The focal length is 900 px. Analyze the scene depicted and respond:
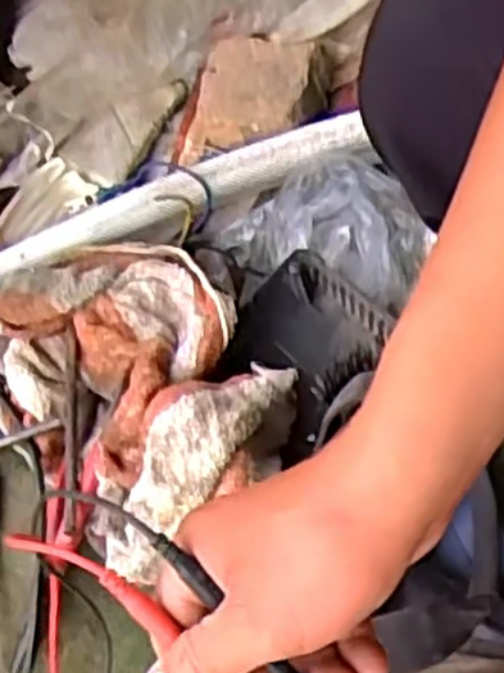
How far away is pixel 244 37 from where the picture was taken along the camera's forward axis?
778 mm

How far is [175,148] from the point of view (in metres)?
0.781

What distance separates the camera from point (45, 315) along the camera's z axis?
2.183 feet

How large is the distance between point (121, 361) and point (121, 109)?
27.3cm

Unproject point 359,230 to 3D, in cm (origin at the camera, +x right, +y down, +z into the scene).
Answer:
(8.1, -7.8, 67.4)

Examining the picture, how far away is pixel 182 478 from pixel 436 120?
25.0 cm

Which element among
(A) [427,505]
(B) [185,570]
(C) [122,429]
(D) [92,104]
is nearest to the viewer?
(A) [427,505]

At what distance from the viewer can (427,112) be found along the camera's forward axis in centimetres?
39.4

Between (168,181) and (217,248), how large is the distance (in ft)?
0.223

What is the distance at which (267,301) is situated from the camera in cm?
62.6

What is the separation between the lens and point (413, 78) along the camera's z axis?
1.275 ft

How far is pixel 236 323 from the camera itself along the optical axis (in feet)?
2.013

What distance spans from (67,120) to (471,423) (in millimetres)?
580

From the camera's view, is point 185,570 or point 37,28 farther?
point 37,28

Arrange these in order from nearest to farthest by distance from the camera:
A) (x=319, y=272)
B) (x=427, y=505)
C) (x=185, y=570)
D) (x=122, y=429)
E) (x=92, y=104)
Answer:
(x=427, y=505), (x=185, y=570), (x=122, y=429), (x=319, y=272), (x=92, y=104)

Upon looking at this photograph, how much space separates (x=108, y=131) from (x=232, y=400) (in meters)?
0.330

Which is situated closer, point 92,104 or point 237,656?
point 237,656

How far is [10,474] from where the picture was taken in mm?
652

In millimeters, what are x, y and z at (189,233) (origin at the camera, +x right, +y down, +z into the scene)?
(-51, -83, 741)

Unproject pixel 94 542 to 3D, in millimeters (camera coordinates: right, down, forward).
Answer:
(-104, 136, 590)

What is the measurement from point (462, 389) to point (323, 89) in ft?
1.653

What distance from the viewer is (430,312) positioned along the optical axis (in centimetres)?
31.2

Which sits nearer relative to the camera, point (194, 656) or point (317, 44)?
point (194, 656)
